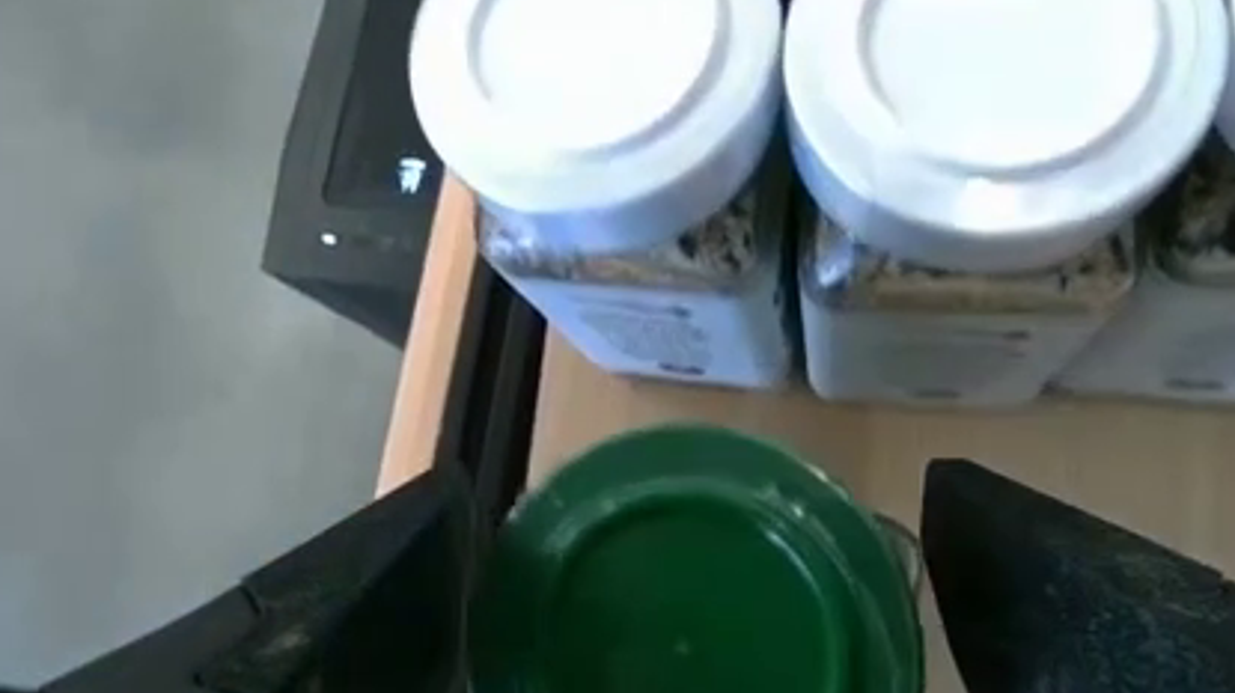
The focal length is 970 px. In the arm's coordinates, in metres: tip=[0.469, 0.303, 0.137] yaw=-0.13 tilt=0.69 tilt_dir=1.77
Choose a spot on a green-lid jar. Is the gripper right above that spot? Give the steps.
Green-lid jar: at (685, 629)
Where the gripper would land: (706, 503)
Error right in the image ≈ 0.001 m
Error up in the image ≈ -0.014 m
Image right, in the arm's axes = (cos(yaw), sin(yaw)) = (cos(-0.13), sin(-0.13)) = (0.992, -0.130)
Image up, in the arm's axes = (-sin(yaw), cos(yaw)) = (0.130, 0.992)
Move = error right · image right + error up · image up = 0.001 · (0.992, -0.130) + (-0.014) · (0.130, 0.992) = (-0.001, -0.014) m
Goal = tip + move = (0.469, 0.303) + (-0.001, -0.014) = (0.468, 0.289) m
Distance to move = √((-0.001)² + (-0.014)²) = 0.014 m
Lined up (within 0.02 m)? 0.014 < 0.02, so yes
